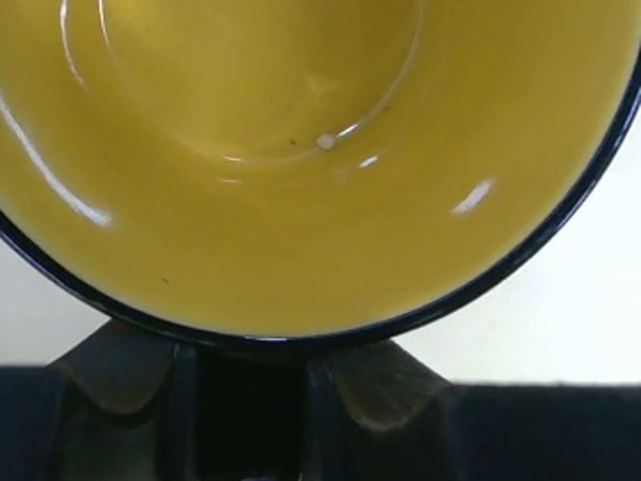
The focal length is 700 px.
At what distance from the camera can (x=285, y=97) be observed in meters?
0.138

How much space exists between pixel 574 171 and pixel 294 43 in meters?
0.066

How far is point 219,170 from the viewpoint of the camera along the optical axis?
13.4 cm

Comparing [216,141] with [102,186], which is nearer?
[102,186]

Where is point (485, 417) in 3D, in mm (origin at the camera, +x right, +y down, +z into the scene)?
(9, 10, 42)

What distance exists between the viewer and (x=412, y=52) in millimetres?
132

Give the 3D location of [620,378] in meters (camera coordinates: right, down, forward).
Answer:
(0.082, 0.037, 0.203)

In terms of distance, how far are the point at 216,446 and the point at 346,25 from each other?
0.081 m

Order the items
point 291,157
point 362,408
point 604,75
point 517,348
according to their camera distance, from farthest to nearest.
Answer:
point 517,348 → point 291,157 → point 604,75 → point 362,408

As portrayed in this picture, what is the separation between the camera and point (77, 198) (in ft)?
0.313

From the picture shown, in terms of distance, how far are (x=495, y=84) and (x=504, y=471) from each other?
0.079 meters

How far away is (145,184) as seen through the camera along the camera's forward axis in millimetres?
114

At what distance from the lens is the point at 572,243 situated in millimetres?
190

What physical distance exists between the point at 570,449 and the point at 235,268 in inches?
2.87

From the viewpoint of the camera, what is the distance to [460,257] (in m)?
0.097

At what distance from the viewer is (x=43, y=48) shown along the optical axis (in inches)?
4.18

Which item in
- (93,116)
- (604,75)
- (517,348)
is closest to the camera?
(604,75)

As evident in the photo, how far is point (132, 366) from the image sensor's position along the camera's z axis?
0.082m

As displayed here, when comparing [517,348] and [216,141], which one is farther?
[517,348]

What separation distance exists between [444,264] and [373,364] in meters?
0.018

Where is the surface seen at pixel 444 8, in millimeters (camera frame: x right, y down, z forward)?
(22, -42, 123)

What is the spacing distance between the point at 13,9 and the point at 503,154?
76 millimetres

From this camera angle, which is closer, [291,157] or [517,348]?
[291,157]
